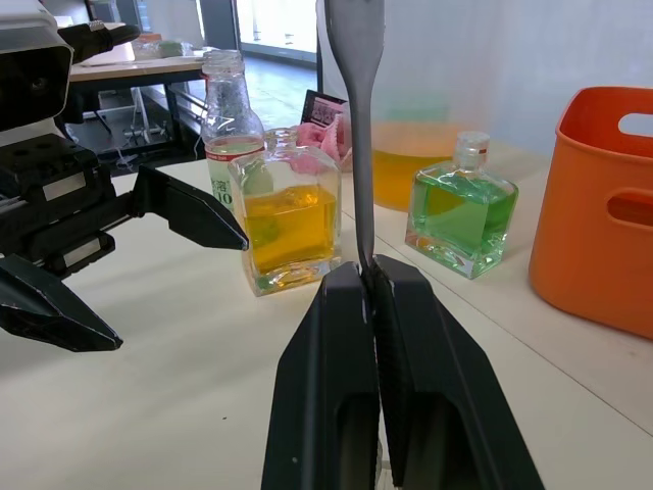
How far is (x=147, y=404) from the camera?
271mm

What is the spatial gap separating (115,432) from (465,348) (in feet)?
0.873

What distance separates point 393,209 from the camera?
0.526 m

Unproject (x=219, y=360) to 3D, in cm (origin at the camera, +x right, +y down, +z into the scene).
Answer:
(-7.9, 9.4, 30.5)

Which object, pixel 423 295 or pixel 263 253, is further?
pixel 263 253

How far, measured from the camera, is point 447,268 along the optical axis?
0.413 meters

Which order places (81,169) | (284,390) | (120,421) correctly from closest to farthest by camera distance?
(284,390) → (81,169) → (120,421)

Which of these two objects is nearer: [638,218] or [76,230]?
[76,230]

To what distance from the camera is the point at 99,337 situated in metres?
0.134

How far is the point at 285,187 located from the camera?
0.348 m

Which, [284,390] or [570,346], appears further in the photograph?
[570,346]

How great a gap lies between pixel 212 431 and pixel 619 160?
33.0 cm

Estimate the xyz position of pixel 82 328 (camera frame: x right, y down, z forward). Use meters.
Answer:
(-0.081, 0.030, 0.133)

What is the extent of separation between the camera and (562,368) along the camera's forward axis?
29.6 centimetres

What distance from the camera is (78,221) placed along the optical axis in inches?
7.72

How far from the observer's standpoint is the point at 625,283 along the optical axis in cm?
30.4

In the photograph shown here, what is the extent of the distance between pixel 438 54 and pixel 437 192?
0.160 m

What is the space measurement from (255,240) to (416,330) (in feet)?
0.975

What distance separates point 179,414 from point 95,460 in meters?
0.052

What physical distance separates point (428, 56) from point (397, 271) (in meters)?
0.425

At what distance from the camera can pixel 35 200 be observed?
0.177 m

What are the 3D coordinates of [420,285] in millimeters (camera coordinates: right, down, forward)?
(19, 9, 77)

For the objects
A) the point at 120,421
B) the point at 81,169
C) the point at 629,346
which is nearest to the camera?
the point at 81,169
